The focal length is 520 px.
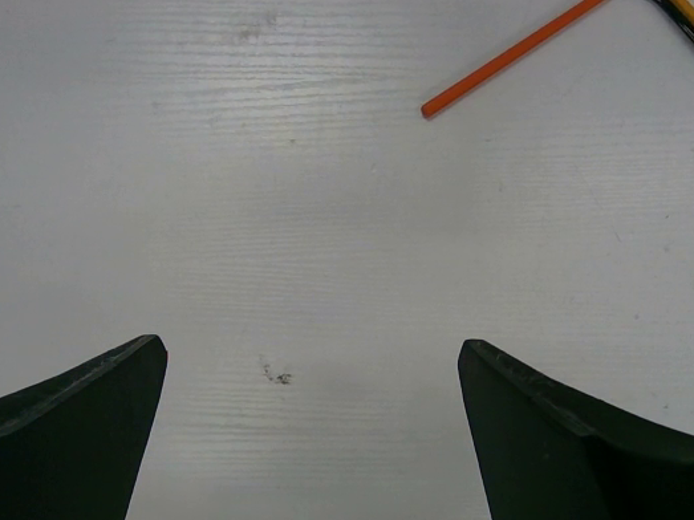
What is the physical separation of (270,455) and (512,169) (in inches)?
8.14

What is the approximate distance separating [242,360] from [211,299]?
0.125ft

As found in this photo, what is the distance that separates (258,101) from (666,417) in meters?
0.281

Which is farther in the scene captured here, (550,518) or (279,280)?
(279,280)

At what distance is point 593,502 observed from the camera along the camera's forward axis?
0.246 feet

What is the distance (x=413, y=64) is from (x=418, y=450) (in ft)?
0.685

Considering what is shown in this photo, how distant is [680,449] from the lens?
70 millimetres

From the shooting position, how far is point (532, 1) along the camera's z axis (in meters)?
0.270

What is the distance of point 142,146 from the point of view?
278 millimetres

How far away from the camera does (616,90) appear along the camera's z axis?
27.3cm

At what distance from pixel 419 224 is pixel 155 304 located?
15.1 centimetres

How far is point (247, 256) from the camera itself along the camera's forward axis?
282 millimetres

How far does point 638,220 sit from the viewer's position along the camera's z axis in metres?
0.278

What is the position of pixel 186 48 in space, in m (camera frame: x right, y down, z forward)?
(-0.084, -0.111, 0.274)

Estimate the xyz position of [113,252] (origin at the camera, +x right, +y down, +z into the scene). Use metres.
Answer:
(-0.129, -0.004, 0.282)

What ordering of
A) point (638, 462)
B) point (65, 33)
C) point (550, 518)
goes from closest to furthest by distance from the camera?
point (638, 462)
point (550, 518)
point (65, 33)

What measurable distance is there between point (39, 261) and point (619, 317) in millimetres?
321

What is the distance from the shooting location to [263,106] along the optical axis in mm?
276

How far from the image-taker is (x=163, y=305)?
0.284 meters

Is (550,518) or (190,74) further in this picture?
(190,74)

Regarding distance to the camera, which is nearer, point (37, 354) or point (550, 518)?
point (550, 518)

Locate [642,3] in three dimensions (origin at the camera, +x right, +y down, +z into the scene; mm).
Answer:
(148, -128, 270)

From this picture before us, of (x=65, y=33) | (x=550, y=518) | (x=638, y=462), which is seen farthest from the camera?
(x=65, y=33)
